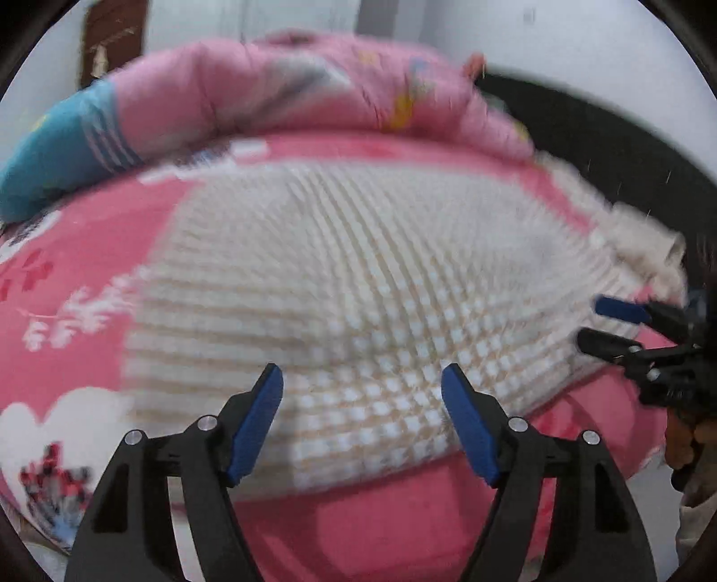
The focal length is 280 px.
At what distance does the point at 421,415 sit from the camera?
0.129 meters

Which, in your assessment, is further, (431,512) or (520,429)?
(431,512)

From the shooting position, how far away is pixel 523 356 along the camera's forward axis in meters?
0.153

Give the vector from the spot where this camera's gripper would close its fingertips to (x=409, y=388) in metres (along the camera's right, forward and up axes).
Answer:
(0.027, 0.009, -0.011)

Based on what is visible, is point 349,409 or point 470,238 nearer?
point 349,409

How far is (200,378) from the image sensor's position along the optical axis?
4.92 inches

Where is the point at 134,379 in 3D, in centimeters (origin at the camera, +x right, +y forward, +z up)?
(-12.4, 11.1, -4.3)

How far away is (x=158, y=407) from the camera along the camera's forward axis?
108mm

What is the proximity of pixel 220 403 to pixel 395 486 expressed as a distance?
10.1cm

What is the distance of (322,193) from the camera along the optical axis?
0.231 m

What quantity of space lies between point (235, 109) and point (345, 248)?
550mm

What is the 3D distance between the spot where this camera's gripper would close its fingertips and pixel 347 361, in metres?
0.017

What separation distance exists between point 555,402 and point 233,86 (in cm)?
71.2

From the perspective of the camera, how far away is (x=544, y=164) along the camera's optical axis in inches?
27.09

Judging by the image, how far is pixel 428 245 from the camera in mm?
189

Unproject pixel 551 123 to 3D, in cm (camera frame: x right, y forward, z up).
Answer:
(78.0, 73.0, 72.0)

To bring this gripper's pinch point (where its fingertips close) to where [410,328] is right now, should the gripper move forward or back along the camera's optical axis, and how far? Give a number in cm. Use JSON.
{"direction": "forward", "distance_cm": 2.8}

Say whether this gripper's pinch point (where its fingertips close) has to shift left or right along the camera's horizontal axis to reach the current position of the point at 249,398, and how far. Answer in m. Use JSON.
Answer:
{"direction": "left", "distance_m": 0.037}

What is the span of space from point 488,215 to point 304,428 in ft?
0.829

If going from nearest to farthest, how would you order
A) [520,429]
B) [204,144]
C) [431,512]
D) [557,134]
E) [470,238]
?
[520,429] < [431,512] < [470,238] < [204,144] < [557,134]

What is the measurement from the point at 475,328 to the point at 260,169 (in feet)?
0.837

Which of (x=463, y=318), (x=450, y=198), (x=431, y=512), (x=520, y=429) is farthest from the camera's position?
(x=450, y=198)

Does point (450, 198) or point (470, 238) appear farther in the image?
point (450, 198)

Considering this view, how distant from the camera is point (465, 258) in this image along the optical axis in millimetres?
185

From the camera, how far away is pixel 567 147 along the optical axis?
2.256 feet

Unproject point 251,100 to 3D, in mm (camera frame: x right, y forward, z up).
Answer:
(-238, 456, 446)

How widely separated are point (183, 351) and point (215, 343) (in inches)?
0.77
